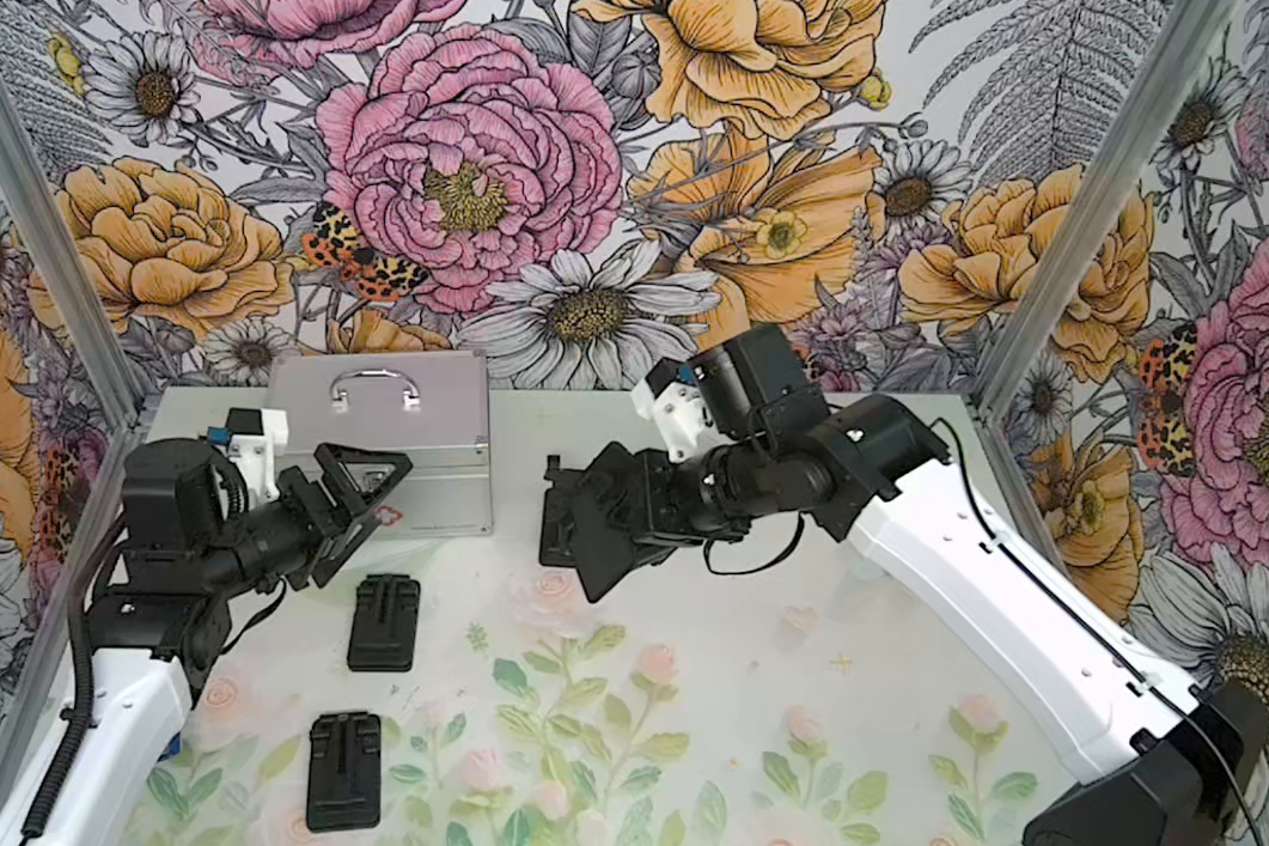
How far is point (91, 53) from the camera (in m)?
0.913
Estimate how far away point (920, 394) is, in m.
1.284
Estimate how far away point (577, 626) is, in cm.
102.3
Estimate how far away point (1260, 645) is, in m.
0.831
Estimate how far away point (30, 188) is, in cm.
99.8
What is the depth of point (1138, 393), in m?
0.995
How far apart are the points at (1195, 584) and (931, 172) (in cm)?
51.2
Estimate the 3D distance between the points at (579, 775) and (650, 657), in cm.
16.2
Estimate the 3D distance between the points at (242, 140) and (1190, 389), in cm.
101.8
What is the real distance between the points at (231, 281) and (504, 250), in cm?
34.4
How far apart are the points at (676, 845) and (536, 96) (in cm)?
76.9
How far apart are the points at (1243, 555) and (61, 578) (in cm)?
126.9
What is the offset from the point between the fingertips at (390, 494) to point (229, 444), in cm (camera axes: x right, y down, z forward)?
-12.1, -4.1, -5.2
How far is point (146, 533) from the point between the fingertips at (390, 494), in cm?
22.3
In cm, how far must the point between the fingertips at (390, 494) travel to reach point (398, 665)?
28.2
